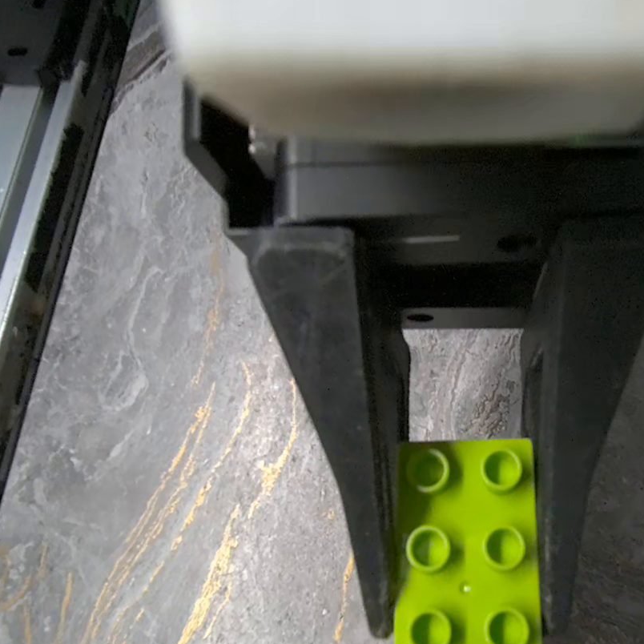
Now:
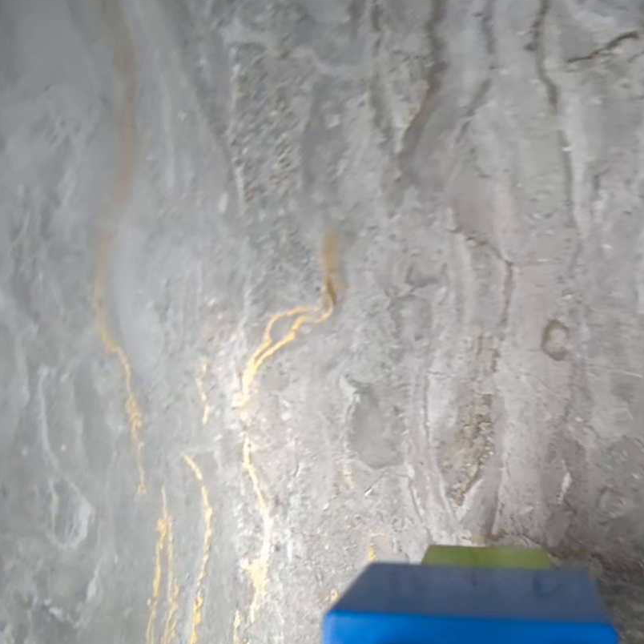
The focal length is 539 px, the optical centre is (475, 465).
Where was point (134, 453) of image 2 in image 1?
[200, 349]
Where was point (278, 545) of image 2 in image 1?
[295, 456]
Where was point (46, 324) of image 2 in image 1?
[170, 237]
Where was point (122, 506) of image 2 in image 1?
[173, 388]
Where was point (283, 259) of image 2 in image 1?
hidden
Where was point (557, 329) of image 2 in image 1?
hidden
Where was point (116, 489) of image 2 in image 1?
[174, 373]
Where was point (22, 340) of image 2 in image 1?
[147, 244]
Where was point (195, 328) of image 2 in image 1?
hidden
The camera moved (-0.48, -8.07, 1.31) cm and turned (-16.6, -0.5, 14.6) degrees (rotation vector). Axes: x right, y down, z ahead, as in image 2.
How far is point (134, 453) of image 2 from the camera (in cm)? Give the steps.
Same point in image 1: (200, 349)
Lens distortion: small, but non-square pixels can throw off triangulation
Depth by eye: about 21.5 cm
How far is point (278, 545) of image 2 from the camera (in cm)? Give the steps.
Same point in image 1: (295, 456)
Lens distortion: small
Corrected for the turn = (295, 456) rotated by (16.6, 0.5, -14.6) degrees = (277, 345)
Disparity in y = 345 - 545 = -200 px
Pixels from centre = 345 - 465 = -120 px
Depth = (focal length * move down - pixels from centre * move ahead) / disparity = (539 * (-8.07) - (-120) * 1.31) / (-200) = (-4349.73 - (-157.2)) / (-200) = -4192.53 / (-200) = 21.0 cm
